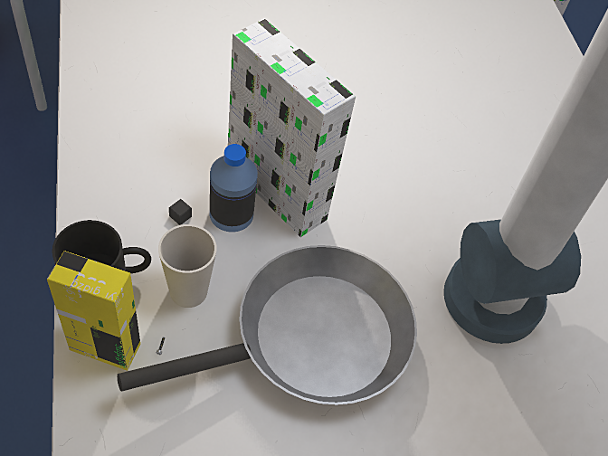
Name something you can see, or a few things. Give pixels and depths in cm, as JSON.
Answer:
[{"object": "cup", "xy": [187, 255], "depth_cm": 105.1}, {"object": "pan", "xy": [314, 328], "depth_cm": 106.0}, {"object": "block", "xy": [180, 212], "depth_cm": 112.4}, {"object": "box", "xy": [96, 309], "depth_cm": 87.8}]

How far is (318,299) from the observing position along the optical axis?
1088 mm

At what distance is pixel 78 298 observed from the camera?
0.868 m

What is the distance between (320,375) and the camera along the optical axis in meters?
1.021

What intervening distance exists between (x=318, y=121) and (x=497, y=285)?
305mm

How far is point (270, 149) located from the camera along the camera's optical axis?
3.546 ft

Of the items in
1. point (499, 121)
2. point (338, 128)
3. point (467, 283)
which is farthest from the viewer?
point (499, 121)

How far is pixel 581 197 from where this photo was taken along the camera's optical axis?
34.03 inches

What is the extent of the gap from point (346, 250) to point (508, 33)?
648 mm

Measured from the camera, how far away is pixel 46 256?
1.808 metres

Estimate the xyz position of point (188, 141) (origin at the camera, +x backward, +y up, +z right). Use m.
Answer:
(-1.235, 0.141, -0.188)

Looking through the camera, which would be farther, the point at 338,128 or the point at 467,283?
the point at 467,283

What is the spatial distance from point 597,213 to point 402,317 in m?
0.410

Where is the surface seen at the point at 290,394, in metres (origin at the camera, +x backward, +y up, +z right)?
(-0.957, -0.209, -0.017)

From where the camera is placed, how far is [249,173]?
1.065 meters

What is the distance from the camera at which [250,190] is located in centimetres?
107.7

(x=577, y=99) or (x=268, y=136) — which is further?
(x=268, y=136)

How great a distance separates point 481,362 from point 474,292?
0.104 meters
